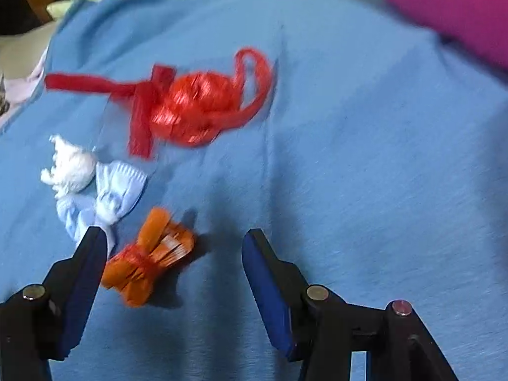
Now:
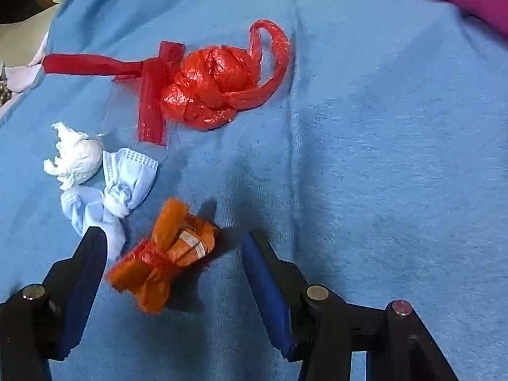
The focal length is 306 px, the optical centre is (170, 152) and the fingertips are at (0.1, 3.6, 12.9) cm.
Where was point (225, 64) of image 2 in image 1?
[209, 89]
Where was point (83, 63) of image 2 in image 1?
[80, 81]
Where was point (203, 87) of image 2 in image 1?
[189, 110]
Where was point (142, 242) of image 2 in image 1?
[129, 246]
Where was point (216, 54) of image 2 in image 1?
[202, 79]
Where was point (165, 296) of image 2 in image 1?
[148, 292]
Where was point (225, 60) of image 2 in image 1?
[209, 85]
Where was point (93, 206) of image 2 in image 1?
[86, 213]
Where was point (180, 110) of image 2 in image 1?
[167, 129]
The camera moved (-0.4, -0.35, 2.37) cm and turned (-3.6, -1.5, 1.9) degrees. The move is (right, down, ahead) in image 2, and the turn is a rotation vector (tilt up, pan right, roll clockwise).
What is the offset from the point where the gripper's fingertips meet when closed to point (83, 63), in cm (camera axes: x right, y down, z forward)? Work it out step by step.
Match in image 1: (80, 81)
Lens distortion: small
With the camera's turn undone = (80, 81) rotated by (3.6, 1.5, -1.9) degrees = (85, 64)
Shift in x = 85 - 83 = 2 px, too small to triangulate
Depth ≈ 24.2 cm
Right of the camera ≈ -7.3 cm
Down from the camera ≈ -7.5 cm
From the fingertips = (right, down, depth) - fingertips = (-7.3, -7.5, 24.2) - (0.1, 3.6, 12.9) = (-7.4, -11.1, 11.3) cm
Between the fingers? no
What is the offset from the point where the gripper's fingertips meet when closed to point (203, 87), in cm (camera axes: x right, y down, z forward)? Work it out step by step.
Match in image 1: (189, 110)
Lens distortion: small
With the camera's turn undone = (189, 110) rotated by (3.6, 1.5, -1.9) degrees = (196, 89)
Shift in x = 196 - 203 = -7 px, too small to triangulate
Depth ≈ 21.8 cm
Right of the camera ≈ 2.5 cm
Down from the camera ≈ -4.7 cm
From the fingertips = (right, down, depth) - fingertips = (2.5, -4.7, 21.8) - (0.1, 3.6, 12.9) = (2.4, -8.3, 8.9) cm
Between the fingers? no
